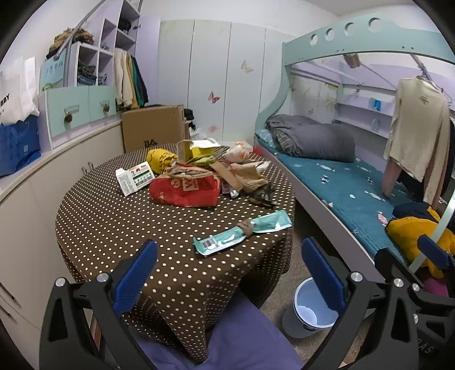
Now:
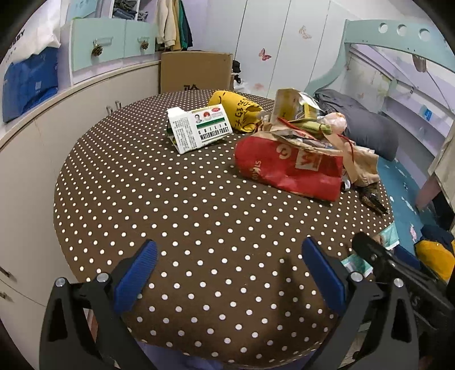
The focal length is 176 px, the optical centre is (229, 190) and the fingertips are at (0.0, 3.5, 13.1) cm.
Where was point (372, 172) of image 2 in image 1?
[257, 179]
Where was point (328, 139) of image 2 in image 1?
[211, 167]
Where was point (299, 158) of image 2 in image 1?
[183, 184]
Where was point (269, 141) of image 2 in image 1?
[165, 179]
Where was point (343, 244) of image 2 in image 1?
[217, 230]
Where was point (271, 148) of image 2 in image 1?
[168, 183]
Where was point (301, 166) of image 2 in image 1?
[187, 189]
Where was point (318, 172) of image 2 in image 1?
[199, 190]
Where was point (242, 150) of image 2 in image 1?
[152, 188]
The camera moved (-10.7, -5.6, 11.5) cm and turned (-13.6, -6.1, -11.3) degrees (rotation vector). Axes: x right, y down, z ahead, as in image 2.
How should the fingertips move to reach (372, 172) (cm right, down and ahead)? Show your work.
Match in image 1: (257, 179)
Lens distortion: too large to triangulate
Depth ~ 18.7 cm
Right of the camera ~ 20.4 cm
Down from the camera ~ -2.5 cm
From the fingertips = (right, down, depth) - fingertips = (20.4, -2.5, 18.7) - (0.0, 3.5, 13.1) = (20.4, -6.0, 5.6) cm
Between the fingers? no
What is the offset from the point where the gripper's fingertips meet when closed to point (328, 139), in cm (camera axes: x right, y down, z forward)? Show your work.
Match in image 1: (211, 167)
Lens distortion: too large to triangulate
Depth ~ 19.0 cm
Right of the camera ~ 12.5 cm
Down from the camera ~ -6.4 cm
From the fingertips = (right, down, depth) - fingertips = (12.5, -6.4, 19.0) - (0.0, 3.5, 13.1) = (12.5, -9.9, 5.9) cm
Between the fingers? no
